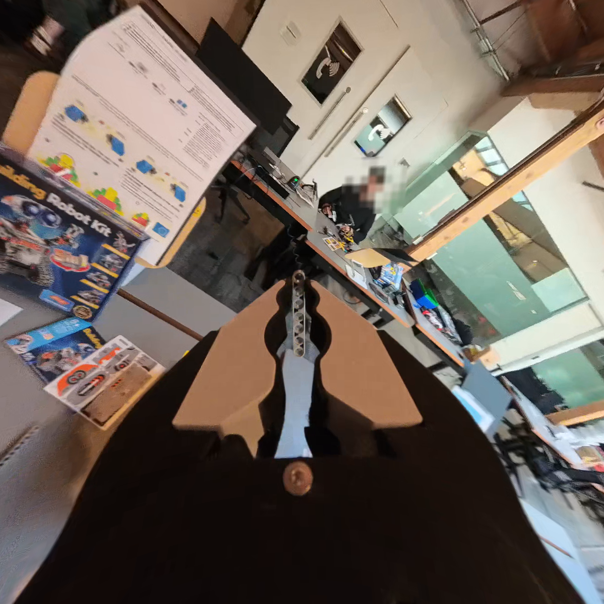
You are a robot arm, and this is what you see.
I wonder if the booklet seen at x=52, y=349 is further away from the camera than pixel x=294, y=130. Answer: no
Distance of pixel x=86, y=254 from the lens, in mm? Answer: 500 mm
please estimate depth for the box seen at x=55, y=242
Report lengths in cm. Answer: 48.1 cm
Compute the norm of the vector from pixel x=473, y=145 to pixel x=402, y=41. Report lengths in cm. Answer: 162.0 cm
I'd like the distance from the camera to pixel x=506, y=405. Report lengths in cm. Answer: 106.6 cm
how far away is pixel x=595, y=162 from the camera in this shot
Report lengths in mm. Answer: 3345 mm
